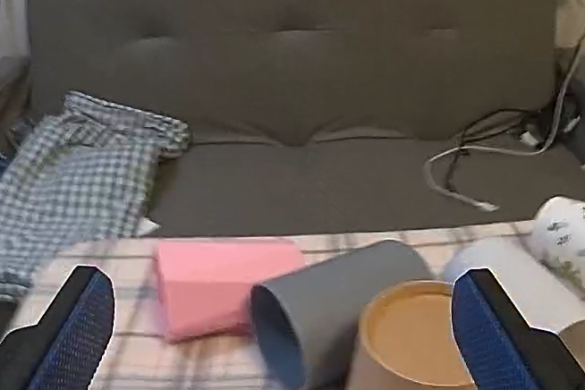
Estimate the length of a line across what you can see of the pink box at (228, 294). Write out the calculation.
Real size ≈ 6.1 cm
Edges: (228, 240), (228, 333)
Apparent size = 333 - 240 = 93 px
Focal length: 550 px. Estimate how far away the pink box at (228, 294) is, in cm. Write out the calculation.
Depth = focal length × real size / apparent size = 550 × 6.1 / 93 = 36.1 cm
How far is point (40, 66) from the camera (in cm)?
111.9
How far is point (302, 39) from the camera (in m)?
1.099
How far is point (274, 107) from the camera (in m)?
1.123
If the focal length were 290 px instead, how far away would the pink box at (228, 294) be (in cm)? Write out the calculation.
Depth = focal length × real size / apparent size = 290 × 6.1 / 93 = 19.0 cm
